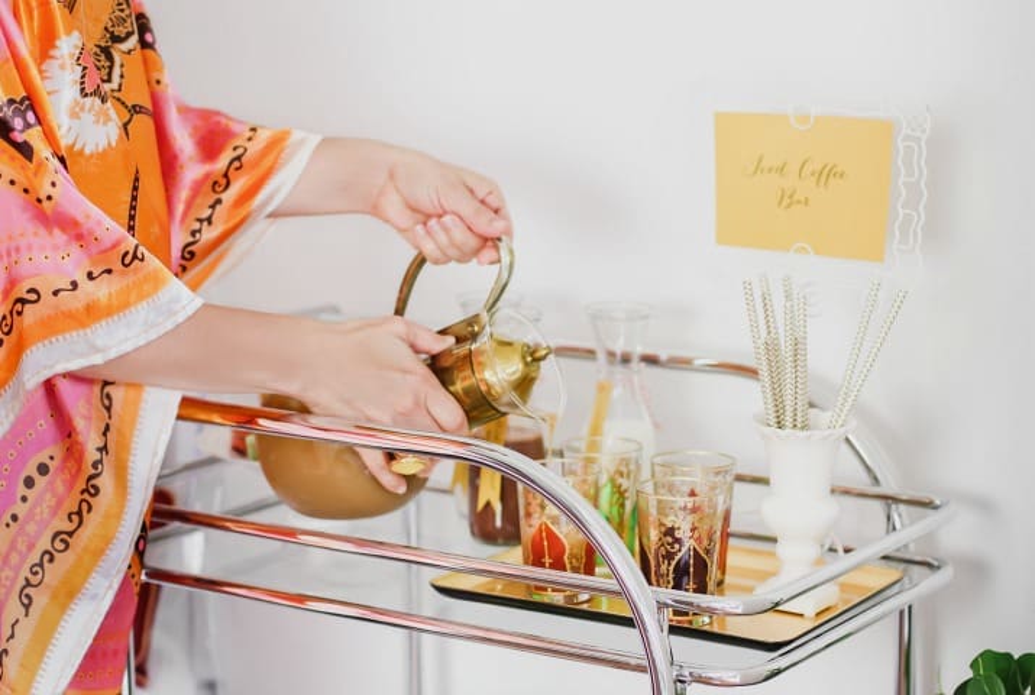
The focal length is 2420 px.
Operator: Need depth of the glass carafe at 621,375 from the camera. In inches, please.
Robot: The camera is 89.2 in from the glass carafe at 621,375.
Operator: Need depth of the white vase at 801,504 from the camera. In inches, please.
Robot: The camera is 81.7 in from the white vase at 801,504.
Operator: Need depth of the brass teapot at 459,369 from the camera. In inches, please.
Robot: The camera is 81.4 in from the brass teapot at 459,369.
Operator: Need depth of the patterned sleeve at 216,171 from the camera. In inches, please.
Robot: The camera is 90.7 in from the patterned sleeve at 216,171.
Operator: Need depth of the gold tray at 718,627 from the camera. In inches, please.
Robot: The camera is 79.2 in from the gold tray at 718,627.
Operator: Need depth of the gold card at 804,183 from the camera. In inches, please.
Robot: The camera is 86.3 in from the gold card at 804,183.
